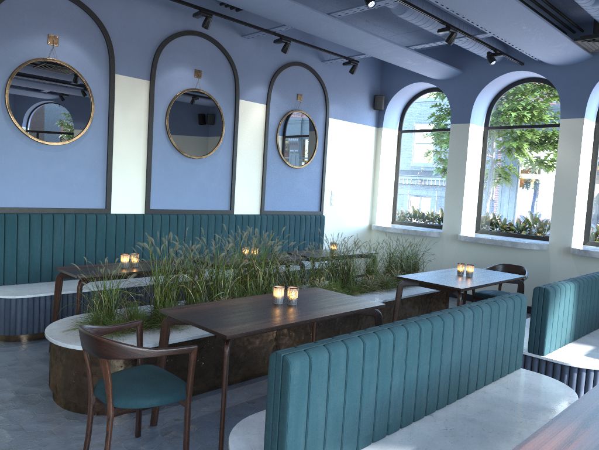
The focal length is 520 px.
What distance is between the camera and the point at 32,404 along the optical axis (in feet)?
11.5

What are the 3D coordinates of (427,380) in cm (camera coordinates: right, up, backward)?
(64, -78, -260)

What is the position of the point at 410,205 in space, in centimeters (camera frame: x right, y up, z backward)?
(197, 34, -918)

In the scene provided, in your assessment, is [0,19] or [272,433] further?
[0,19]

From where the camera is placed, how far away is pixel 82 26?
5.38 m

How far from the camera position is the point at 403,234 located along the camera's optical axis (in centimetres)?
872

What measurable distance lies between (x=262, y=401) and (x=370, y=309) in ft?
3.40

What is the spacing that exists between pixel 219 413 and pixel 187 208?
11.2 feet

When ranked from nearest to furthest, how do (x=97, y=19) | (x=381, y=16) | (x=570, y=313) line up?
(x=570, y=313)
(x=97, y=19)
(x=381, y=16)

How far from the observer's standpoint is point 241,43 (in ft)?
22.4

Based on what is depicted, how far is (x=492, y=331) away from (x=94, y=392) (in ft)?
7.43

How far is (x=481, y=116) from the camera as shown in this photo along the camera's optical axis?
26.5ft

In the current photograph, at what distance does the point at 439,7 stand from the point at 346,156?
2.78 meters

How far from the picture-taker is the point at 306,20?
225 inches

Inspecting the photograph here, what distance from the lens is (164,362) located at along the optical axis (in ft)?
10.7

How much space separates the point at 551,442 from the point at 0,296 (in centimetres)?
452

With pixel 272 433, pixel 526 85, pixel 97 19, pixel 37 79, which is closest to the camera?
pixel 272 433

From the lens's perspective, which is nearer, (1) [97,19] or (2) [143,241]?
(1) [97,19]

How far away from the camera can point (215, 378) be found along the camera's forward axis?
3.90 metres

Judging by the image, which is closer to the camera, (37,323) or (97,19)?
(37,323)

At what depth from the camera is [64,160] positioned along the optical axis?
17.7 ft

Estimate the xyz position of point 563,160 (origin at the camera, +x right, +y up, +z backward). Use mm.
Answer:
(3522, 864, -6933)

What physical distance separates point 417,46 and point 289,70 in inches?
72.1
